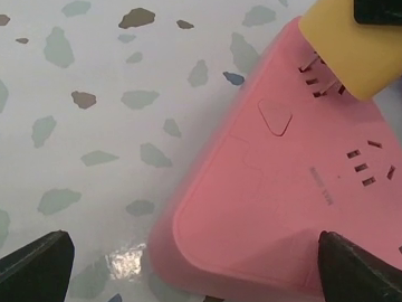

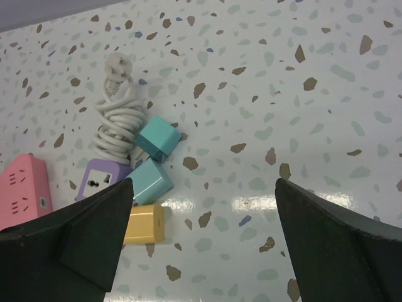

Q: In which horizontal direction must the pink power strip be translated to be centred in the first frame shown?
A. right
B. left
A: B.
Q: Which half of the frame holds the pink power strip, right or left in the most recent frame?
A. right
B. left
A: B.
